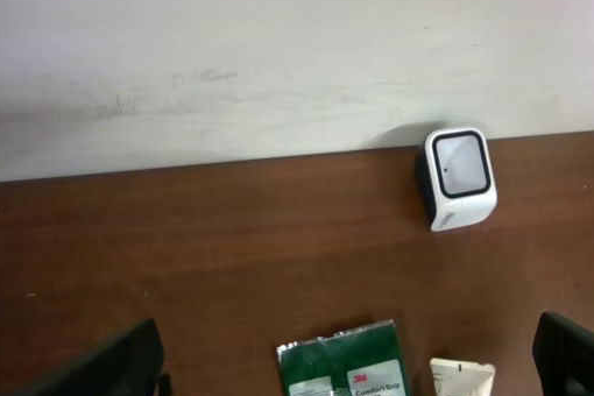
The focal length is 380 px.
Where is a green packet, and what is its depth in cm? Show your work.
Position in the image: (343, 369)
Edge pixels: (283, 389), (403, 364)
Apparent span = √((403 − 283)² + (389 − 364)²) = 123 px
Actual span ≈ 14.1 cm
Distance from the camera = focal length × actual span ÷ apparent span = 380 × 14.1 ÷ 123 = 43.6 cm
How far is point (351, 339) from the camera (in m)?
0.450
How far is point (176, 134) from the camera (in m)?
0.465
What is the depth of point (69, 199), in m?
0.491
